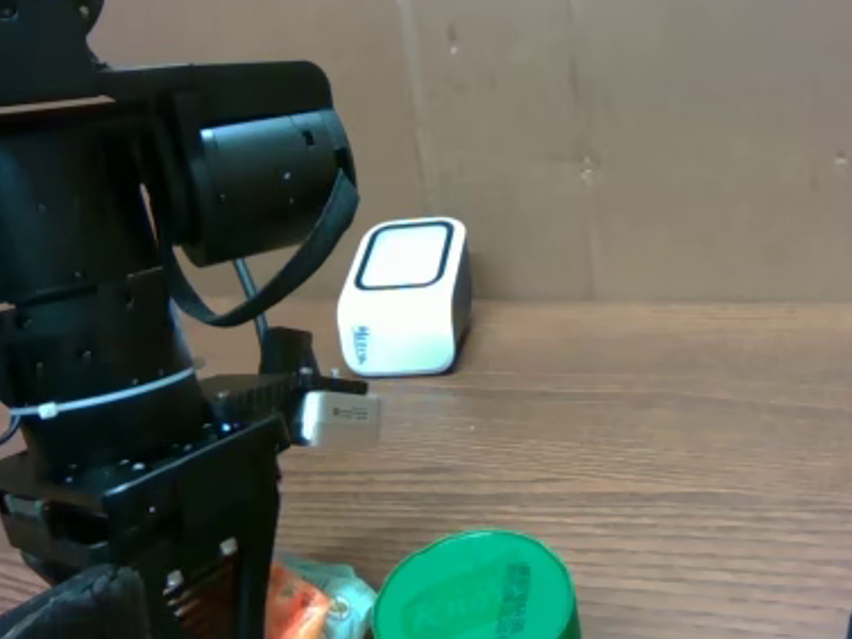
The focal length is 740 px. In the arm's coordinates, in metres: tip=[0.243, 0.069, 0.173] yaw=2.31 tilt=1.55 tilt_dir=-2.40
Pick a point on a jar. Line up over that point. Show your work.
Jar: at (486, 635)
Spot straight below the gripper: below the picture
Error right in the picture ≈ -0.018 m
Error up in the picture ≈ 0.090 m
Picture right, in the arm's axes = (cos(yaw), sin(yaw)) = (cos(2.31), sin(2.31)) = (-0.674, 0.739)
Picture up, in the arm's axes = (-sin(yaw), cos(yaw)) = (-0.739, -0.674)
Move = error right × picture right + error up × picture up = -0.018 × (-0.674, 0.739) + 0.090 × (-0.739, -0.674) = (-0.054, -0.074) m
New position = tip + move = (0.243, 0.069) + (-0.054, -0.074) = (0.189, -0.005) m
Length of the move = √((-0.054)² + (-0.074)²) = 0.092 m
Lined up before moving (within 0.02 m)? 0.092 ≥ 0.02, so no
